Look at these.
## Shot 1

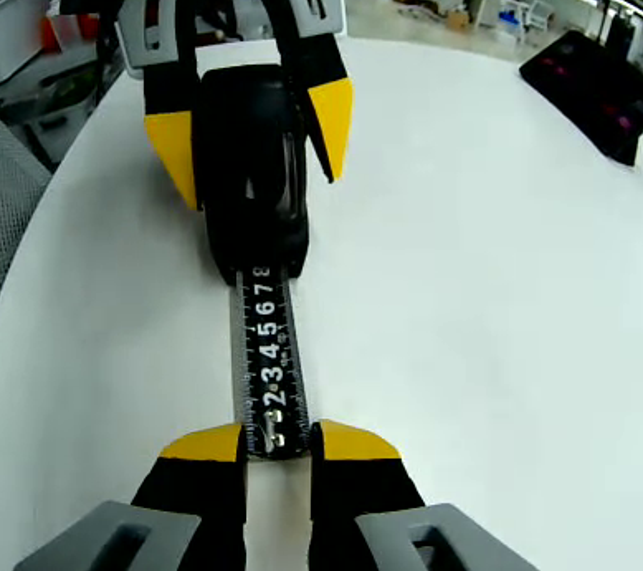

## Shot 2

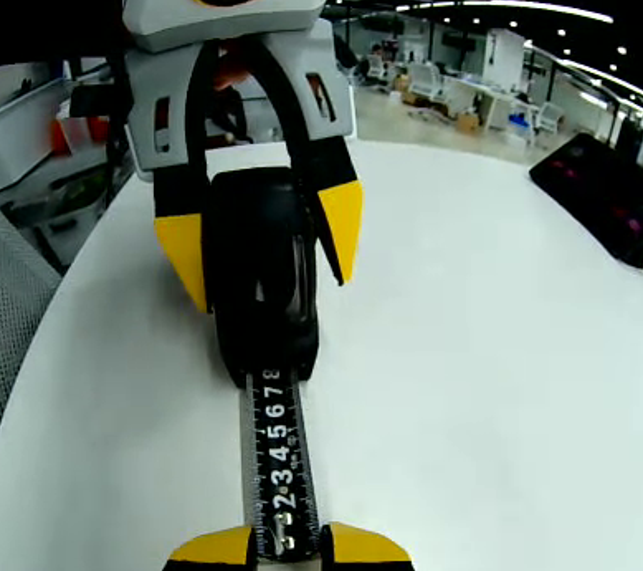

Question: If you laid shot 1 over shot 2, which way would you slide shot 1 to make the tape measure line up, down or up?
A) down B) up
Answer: A

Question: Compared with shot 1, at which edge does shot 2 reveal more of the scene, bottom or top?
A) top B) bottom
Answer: A

